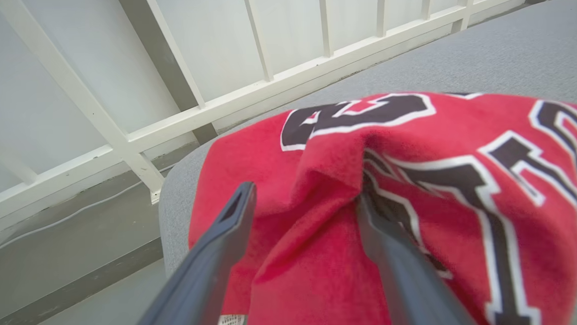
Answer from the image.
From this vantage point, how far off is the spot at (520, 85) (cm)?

25.9

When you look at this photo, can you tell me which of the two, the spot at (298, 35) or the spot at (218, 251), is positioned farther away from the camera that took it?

spot at (298, 35)

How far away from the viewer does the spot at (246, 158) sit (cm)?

15.0

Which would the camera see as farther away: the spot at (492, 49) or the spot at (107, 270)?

spot at (107, 270)

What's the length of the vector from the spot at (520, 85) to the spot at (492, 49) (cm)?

9.8

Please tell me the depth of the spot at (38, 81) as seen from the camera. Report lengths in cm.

62.4

